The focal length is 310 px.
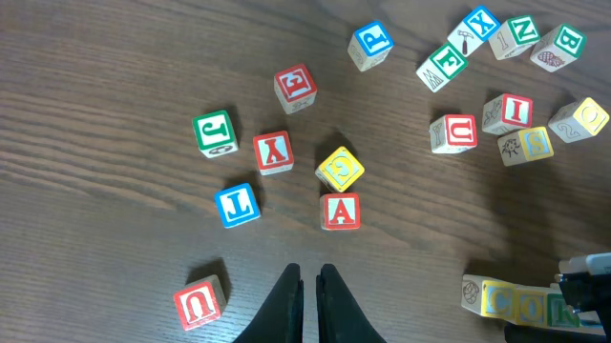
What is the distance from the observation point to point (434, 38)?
33.2cm

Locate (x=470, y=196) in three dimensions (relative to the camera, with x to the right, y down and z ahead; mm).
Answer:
(162, 25, 307)

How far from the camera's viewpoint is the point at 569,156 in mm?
324

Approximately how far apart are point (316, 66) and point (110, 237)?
0.818ft

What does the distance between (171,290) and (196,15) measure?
264 millimetres

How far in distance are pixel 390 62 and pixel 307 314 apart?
0.261 m

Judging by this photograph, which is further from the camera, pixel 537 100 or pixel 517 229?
pixel 537 100

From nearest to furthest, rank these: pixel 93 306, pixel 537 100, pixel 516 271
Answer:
1. pixel 93 306
2. pixel 516 271
3. pixel 537 100

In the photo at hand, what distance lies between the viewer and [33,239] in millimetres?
263

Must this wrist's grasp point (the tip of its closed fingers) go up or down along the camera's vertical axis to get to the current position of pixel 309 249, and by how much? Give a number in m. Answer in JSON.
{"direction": "down", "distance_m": 0.037}

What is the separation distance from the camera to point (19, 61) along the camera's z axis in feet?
0.941

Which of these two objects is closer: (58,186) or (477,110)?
(58,186)

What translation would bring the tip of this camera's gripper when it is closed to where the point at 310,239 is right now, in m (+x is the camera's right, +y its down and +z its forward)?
(0.004, 0.029, 0.191)

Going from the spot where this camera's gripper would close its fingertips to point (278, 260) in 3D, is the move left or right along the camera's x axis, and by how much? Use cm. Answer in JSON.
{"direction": "left", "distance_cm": 2.6}

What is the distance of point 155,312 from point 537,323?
0.328 metres

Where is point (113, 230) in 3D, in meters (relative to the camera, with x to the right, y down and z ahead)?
(-0.171, 0.051, 0.271)

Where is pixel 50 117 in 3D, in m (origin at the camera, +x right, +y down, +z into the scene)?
(-0.236, -0.050, 0.281)

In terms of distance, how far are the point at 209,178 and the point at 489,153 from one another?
11.01 inches

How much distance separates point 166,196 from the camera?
11.01 inches

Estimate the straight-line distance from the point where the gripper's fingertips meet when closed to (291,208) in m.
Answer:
0.194

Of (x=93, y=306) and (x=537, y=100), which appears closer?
(x=93, y=306)

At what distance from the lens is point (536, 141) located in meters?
0.290

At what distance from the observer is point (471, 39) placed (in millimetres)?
311

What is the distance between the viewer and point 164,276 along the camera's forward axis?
0.269 m

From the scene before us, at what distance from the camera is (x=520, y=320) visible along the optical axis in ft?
0.860

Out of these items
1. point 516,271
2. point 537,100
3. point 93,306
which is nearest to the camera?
point 93,306

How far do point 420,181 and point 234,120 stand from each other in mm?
191
